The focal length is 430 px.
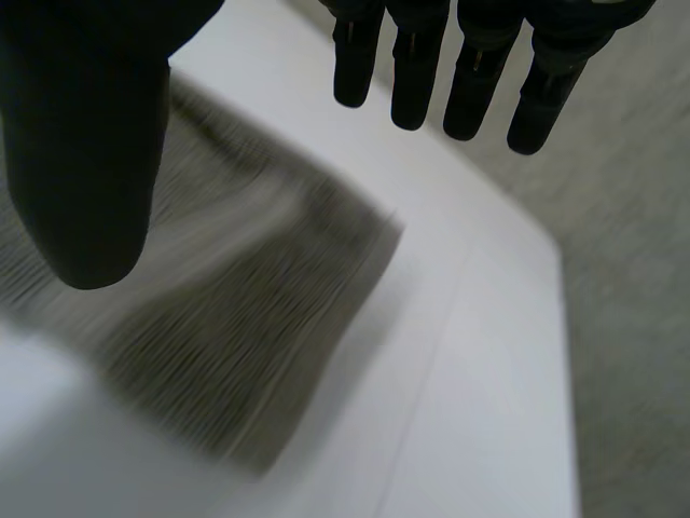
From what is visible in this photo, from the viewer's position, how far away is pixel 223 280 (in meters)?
0.225

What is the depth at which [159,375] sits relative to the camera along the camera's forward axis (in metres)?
0.177

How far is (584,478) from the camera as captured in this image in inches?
30.61

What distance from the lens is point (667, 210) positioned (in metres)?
0.538

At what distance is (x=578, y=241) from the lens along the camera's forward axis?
1.961ft

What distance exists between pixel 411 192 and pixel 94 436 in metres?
0.347

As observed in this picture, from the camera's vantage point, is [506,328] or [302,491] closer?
[302,491]

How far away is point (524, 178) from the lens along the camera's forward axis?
0.589 metres

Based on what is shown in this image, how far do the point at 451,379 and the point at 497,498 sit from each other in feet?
0.232

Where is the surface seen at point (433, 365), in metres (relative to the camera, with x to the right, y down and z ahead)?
(0.060, 0.071, 0.277)

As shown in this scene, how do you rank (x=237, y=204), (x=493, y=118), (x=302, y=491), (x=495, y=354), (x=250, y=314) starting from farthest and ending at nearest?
(x=493, y=118) > (x=495, y=354) > (x=237, y=204) > (x=250, y=314) > (x=302, y=491)

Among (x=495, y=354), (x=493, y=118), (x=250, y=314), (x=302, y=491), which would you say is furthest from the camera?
(x=493, y=118)

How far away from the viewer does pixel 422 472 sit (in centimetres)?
21.8

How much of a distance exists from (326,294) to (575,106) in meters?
0.454

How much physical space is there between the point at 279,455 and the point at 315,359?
5.5cm

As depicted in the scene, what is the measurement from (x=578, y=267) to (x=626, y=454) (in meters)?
0.370

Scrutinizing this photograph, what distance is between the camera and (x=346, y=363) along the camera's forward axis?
0.237 metres

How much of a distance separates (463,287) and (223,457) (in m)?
0.253

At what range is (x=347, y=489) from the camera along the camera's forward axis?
19.0 cm

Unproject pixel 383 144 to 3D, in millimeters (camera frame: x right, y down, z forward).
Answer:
(47, -125, 476)

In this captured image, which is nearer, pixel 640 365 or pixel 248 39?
pixel 248 39

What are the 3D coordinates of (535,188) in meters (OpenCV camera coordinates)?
(0.270, -0.094, 0.590)

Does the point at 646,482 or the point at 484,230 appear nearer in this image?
the point at 484,230
